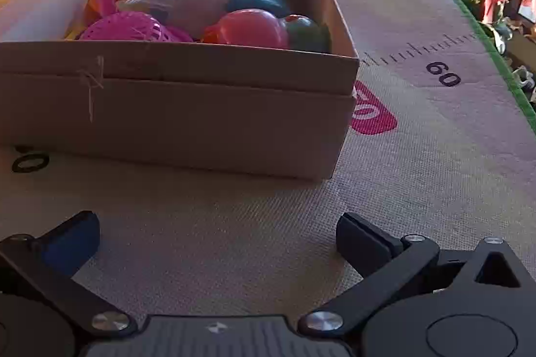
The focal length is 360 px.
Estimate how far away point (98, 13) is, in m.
0.253
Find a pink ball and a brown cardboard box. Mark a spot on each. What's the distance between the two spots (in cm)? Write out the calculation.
Pink ball: at (245, 28), depth ≈ 18.7 cm
Brown cardboard box: at (210, 106), depth ≈ 15.2 cm
Gap across the image ≈ 4.8 cm
Depth gap = 18.7 - 15.2 = 3.5 cm
Distance = sqrt(gap across the image^2 + depth gap^2) = sqrt(4.8^2 + 3.5^2) = 5.9 cm
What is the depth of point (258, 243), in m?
0.149
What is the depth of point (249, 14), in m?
0.193
